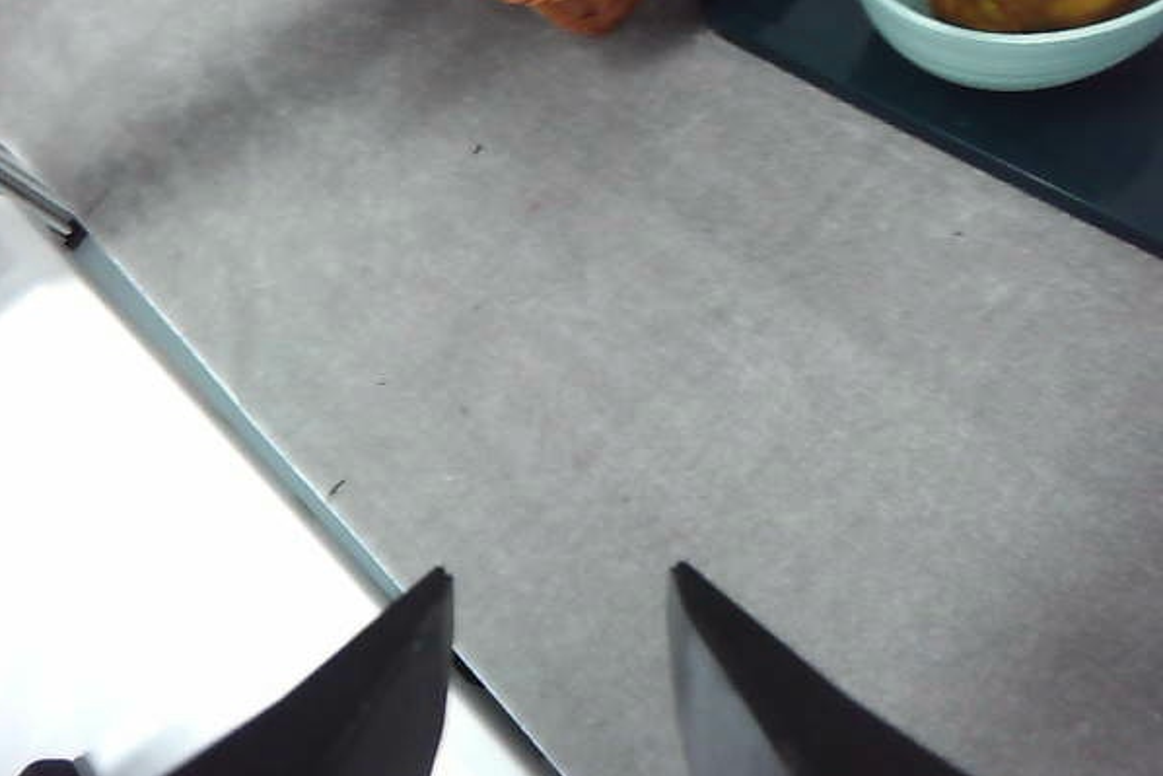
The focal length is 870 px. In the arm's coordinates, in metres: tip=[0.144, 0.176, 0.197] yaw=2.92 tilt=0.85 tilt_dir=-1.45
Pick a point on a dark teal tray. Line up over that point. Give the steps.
Dark teal tray: pixel (1078, 144)
Going straight down, the gripper lands at: (754, 698)
Offset right in the picture ≈ 0.124 m
Offset up in the picture ≈ 0.176 m
Picture right, in the arm's axes = (cos(yaw), sin(yaw)) = (cos(2.92), sin(2.92)) = (-0.976, 0.220)
Picture up, in the arm's axes = (-sin(yaw), cos(yaw)) = (-0.220, -0.976)
Move = offset right · picture right + offset up · picture up = 0.124 · (-0.976, 0.220) + 0.176 · (-0.220, -0.976) = (-0.160, -0.144) m
Target = tip + move = (0.144, 0.176) + (-0.160, -0.144) = (-0.016, 0.032) m
Length of the move = √((-0.160)² + (-0.144)²) = 0.215 m
Already lined up (within 0.02 m)? 0.215 ≥ 0.02, so no
